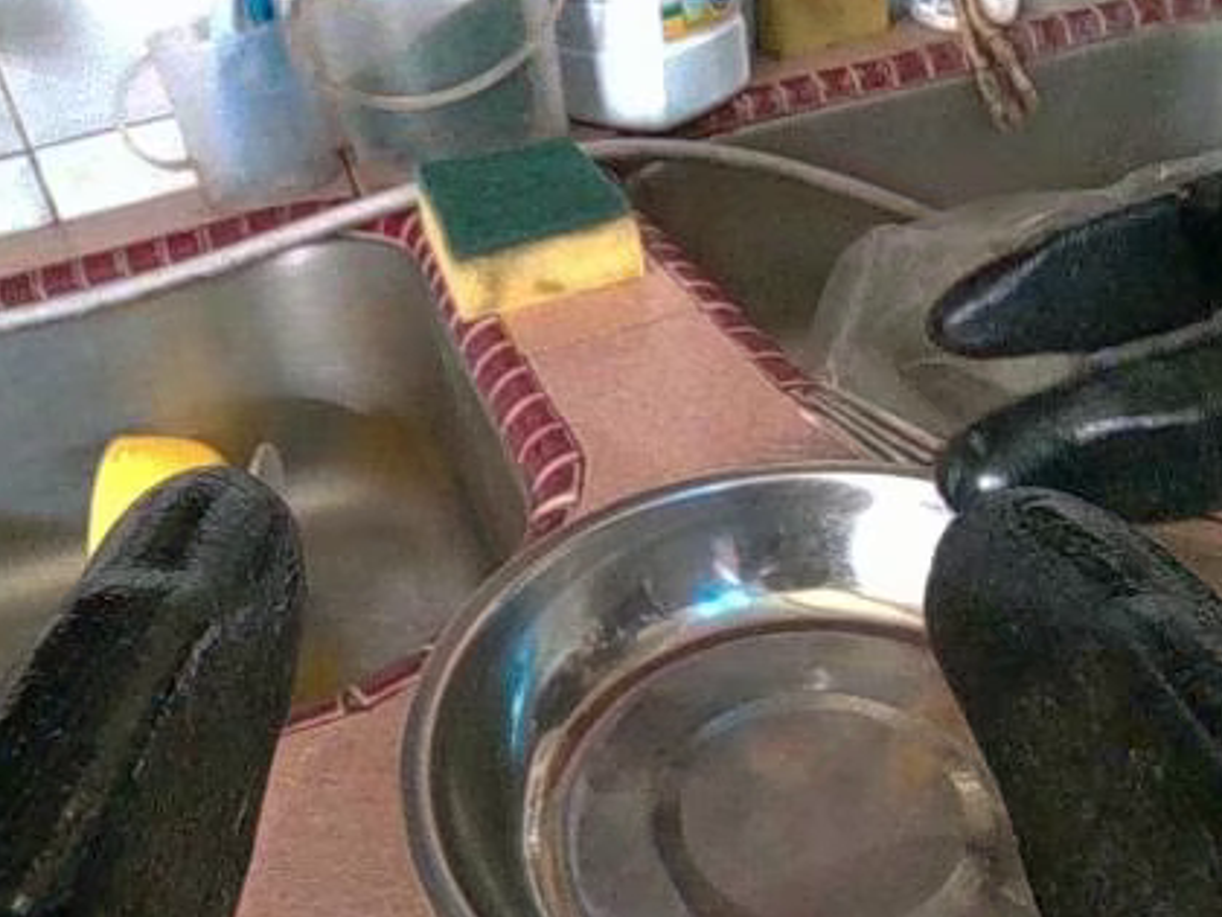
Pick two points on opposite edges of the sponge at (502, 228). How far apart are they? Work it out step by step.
Physical size ~ 6.8 cm
Edges: (434, 246), (623, 199)
Size in the image = sqrt((623 - 434)**2 + (246 - 199)**2) = 195 px
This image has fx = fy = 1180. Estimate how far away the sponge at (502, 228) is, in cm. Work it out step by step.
Depth = focal length * physical size / size in the image = 1180 * 6.8 / 195 = 41.1 cm
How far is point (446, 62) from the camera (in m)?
0.481
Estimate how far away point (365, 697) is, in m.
0.260
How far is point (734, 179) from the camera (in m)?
0.542
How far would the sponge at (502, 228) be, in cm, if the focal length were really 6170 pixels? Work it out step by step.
Depth = focal length * physical size / size in the image = 6170 * 6.8 / 195 = 215.2 cm
